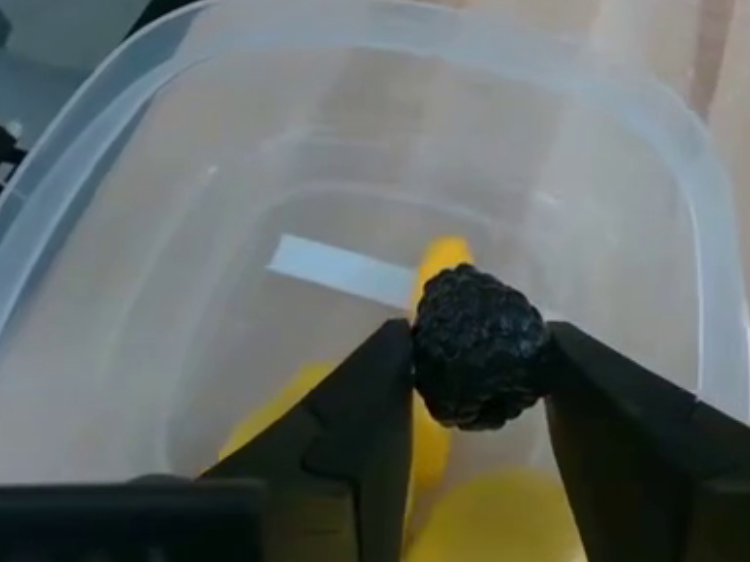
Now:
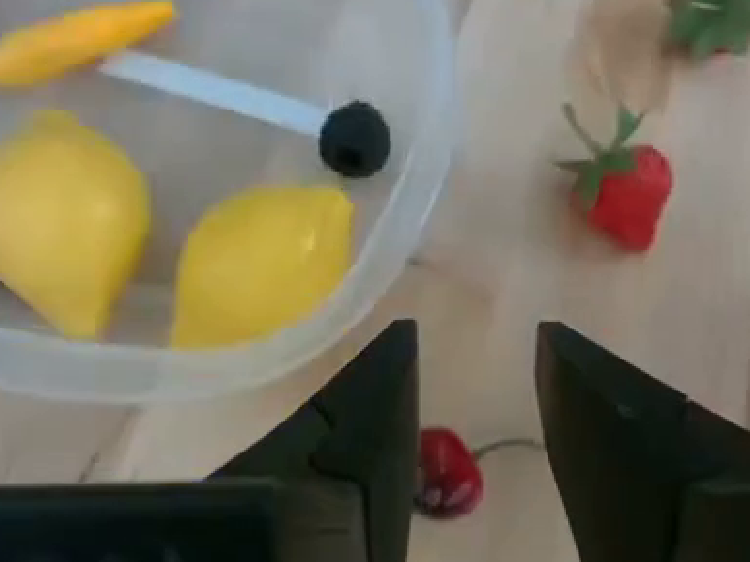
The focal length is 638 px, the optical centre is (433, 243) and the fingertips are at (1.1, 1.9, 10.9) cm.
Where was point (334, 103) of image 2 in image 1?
[546, 316]
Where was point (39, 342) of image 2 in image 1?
out of view
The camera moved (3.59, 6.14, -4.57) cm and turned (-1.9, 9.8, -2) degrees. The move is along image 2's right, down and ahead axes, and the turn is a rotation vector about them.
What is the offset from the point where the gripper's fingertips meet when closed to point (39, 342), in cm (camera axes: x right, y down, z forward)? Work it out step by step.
Match in image 1: out of view, so can't triangulate
Estimated depth ≈ 14.1 cm
Right of the camera = (x − centre x) × depth ÷ focal length = (39 − 433) × 14.1 ÷ 638 = -8.7 cm
Down from the camera = (y − centre y) × depth ÷ focal length = (342 − 243) × 14.1 ÷ 638 = 2.2 cm
From the fingertips = (right, down, depth) − fingertips = (-8.7, 2.2, 14.1) − (1.1, 1.9, 10.9) = (-9.8, 0.3, 3.2) cm
Between the fingers? no
